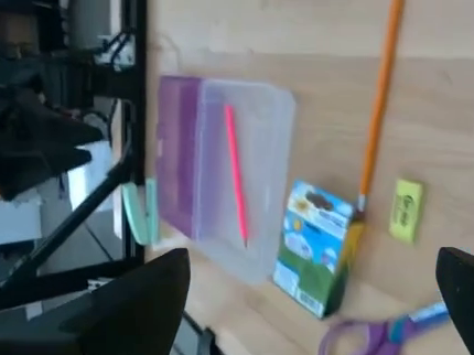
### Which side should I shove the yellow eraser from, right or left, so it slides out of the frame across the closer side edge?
left

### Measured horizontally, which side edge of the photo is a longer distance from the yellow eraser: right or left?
left

